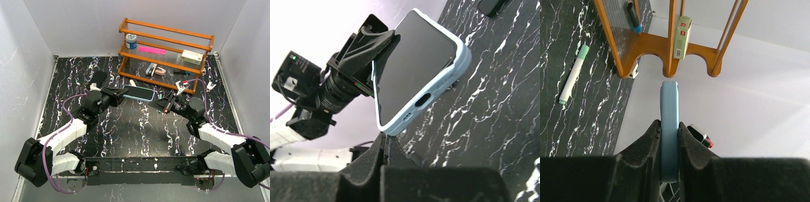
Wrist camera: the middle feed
end effector to the light blue phone case at <463, 56> axial (cm) = 1
left or right the light blue phone case at <463, 56> = right
